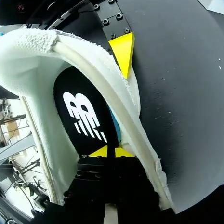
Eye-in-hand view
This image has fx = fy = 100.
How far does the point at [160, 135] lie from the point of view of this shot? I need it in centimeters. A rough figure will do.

Approx. 11 cm.

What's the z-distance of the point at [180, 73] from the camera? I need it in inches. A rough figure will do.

Approx. 4 in.

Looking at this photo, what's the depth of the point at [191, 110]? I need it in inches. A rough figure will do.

Approx. 4 in.

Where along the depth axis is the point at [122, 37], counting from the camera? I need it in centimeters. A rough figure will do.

Approx. 6 cm.

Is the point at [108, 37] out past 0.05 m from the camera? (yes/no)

Yes.

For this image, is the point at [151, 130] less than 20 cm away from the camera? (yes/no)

Yes.

